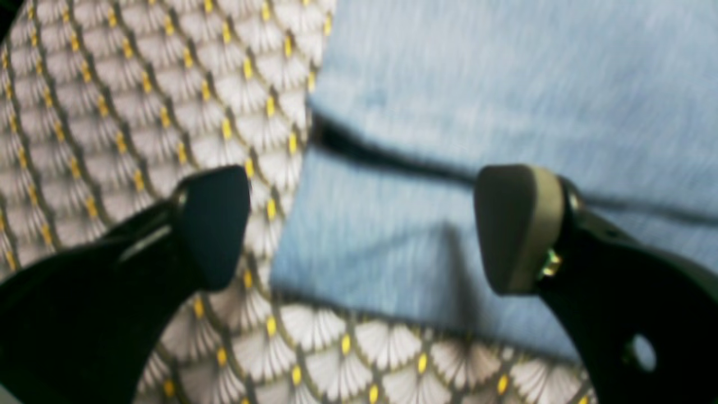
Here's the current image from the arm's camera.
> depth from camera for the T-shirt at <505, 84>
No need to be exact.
0.17 m
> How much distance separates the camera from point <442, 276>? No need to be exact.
0.15 m
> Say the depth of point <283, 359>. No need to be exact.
0.15 m
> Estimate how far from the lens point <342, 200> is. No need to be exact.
0.16 m
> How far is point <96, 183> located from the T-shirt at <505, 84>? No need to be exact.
0.24 m
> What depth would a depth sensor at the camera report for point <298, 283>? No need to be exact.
0.15 m
